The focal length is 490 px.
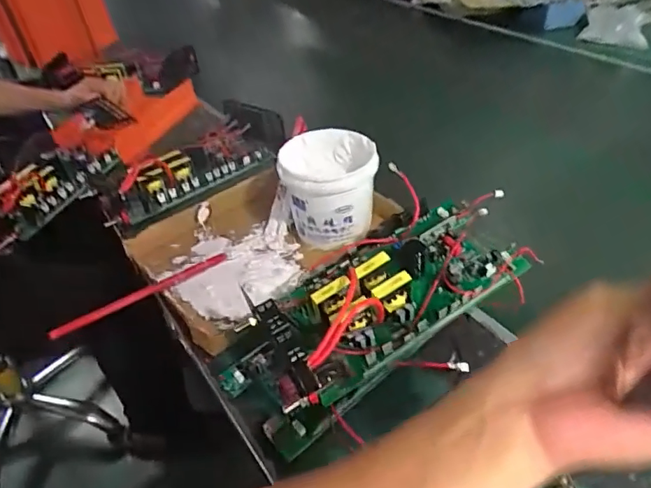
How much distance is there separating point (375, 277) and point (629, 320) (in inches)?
11.06

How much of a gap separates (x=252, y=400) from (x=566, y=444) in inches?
13.52

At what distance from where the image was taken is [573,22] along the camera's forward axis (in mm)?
1260

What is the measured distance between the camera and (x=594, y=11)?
125.6cm

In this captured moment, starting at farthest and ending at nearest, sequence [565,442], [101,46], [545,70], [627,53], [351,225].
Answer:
[545,70] → [101,46] → [627,53] → [351,225] → [565,442]

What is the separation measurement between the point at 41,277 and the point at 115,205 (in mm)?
339

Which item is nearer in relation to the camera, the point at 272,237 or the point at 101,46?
the point at 272,237

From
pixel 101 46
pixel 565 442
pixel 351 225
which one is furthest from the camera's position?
pixel 101 46

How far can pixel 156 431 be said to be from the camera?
1.241 m

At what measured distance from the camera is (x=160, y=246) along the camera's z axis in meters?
0.697

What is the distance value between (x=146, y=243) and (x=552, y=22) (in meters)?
1.159

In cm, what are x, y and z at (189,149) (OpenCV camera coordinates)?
(-22.0, -15.4, 81.9)

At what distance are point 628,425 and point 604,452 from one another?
0.68 inches

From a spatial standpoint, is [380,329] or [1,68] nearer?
[380,329]

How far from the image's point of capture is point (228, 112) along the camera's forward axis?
90.8 centimetres

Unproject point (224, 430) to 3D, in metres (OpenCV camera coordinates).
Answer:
(-0.244, 0.453, 1.217)

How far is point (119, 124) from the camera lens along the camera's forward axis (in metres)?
0.908

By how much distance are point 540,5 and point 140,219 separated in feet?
3.588

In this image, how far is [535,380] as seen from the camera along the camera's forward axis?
232 millimetres

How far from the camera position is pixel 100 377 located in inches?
54.12

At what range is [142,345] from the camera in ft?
3.451

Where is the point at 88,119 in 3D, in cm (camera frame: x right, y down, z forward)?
(-41.5, -21.9, 89.4)

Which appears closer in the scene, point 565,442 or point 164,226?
point 565,442
